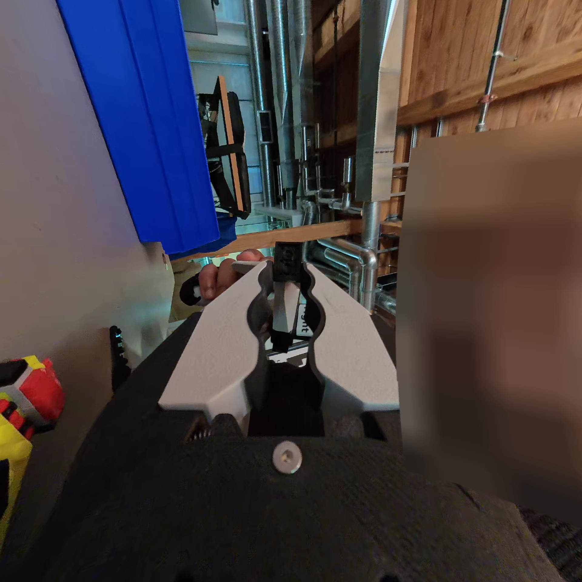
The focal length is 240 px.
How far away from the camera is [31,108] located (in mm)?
142

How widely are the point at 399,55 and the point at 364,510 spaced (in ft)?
10.67

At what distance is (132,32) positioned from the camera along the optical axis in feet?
0.77

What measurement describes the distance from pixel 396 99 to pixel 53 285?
3167mm

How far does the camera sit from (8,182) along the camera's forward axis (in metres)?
0.11

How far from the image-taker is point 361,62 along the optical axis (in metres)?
2.40

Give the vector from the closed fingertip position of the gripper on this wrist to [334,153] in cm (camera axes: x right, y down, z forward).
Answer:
(71.7, -226.7, 390.0)

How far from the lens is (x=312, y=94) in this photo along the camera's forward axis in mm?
4157

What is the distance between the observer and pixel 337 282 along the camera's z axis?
3970 mm

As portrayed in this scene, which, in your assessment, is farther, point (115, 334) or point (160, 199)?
point (160, 199)

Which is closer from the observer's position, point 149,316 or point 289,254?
point 289,254

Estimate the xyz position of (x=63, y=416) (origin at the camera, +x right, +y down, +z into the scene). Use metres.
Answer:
(-0.105, 0.058, 0.112)

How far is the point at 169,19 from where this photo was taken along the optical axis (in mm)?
236

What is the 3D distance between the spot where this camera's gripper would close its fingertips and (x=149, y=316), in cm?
22.5

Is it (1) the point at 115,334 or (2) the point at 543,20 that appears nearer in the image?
(1) the point at 115,334

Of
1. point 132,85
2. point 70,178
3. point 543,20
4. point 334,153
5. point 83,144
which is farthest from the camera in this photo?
point 334,153

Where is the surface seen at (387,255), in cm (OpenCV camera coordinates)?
(143.0, -52.0, 362.7)

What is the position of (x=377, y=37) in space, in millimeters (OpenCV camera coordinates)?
(767, -2259, 2172)

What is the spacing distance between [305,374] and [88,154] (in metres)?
0.34

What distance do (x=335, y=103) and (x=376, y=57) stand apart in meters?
1.56

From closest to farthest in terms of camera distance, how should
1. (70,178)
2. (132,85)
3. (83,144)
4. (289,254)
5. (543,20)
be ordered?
1. (289,254)
2. (70,178)
3. (83,144)
4. (132,85)
5. (543,20)

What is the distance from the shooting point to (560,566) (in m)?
0.14

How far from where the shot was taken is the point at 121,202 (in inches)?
10.98

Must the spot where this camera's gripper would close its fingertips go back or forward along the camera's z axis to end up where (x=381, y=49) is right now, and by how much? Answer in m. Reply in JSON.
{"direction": "forward", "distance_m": 2.002}

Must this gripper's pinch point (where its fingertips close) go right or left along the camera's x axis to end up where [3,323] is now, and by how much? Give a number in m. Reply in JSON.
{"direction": "left", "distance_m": 0.108}

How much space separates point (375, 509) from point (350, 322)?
0.06 m

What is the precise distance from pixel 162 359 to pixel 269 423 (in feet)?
0.71
